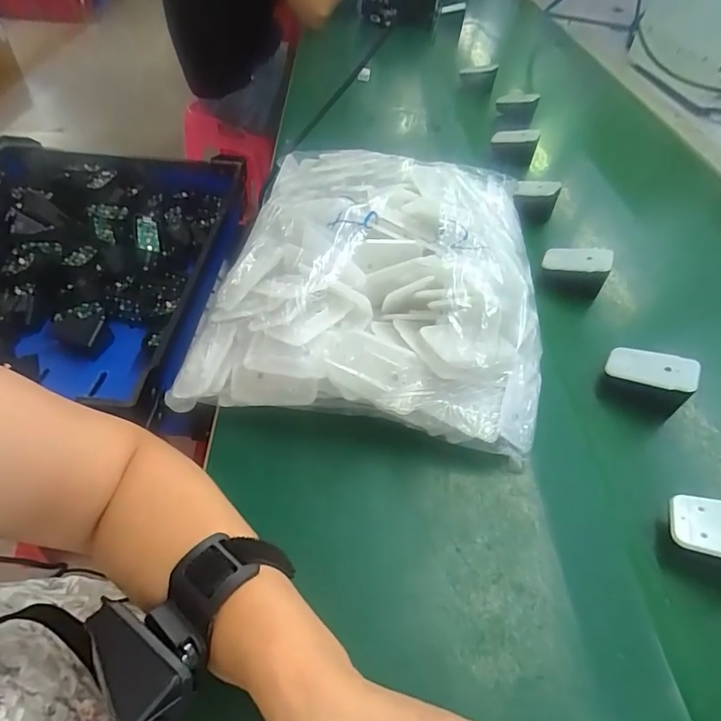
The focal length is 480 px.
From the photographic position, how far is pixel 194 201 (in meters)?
0.852

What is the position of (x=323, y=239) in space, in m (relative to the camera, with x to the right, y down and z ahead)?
(-0.029, -0.097, 0.383)

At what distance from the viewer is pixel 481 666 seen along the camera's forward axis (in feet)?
0.923

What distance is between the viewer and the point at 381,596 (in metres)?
0.310

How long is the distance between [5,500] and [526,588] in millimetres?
298

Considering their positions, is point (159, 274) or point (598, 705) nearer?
point (598, 705)

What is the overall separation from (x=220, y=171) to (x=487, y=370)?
0.702 meters

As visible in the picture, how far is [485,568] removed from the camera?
1.044 feet

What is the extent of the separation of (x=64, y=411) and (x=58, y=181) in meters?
0.692

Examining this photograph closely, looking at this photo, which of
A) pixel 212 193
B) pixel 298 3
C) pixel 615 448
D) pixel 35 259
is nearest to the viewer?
pixel 615 448

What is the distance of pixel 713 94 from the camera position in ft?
2.622

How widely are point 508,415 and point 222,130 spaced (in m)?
1.154

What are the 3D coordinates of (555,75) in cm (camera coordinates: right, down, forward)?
(44.5, -65.1, 110.0)

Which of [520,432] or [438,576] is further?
[520,432]

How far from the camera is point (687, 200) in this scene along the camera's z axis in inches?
37.84

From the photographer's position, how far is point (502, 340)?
34.9 centimetres

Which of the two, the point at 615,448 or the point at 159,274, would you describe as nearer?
the point at 615,448

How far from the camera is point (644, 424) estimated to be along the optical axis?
0.421m

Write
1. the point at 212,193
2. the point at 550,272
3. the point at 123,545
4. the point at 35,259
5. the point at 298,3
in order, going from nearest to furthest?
the point at 123,545 → the point at 550,272 → the point at 35,259 → the point at 212,193 → the point at 298,3

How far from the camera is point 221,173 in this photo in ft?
2.817

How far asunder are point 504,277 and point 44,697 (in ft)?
1.433

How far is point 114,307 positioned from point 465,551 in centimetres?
58.0

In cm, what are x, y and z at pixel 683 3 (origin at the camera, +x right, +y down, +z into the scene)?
(55.6, -61.5, 82.7)
